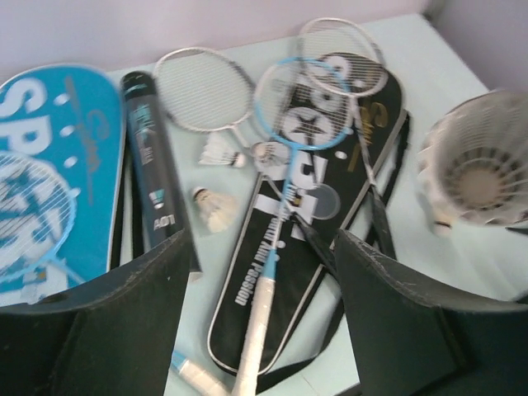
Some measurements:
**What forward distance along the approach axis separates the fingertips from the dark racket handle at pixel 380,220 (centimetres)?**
24.0

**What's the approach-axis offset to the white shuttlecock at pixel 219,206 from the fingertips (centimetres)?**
23.0

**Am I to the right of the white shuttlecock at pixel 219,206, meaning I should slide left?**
Yes

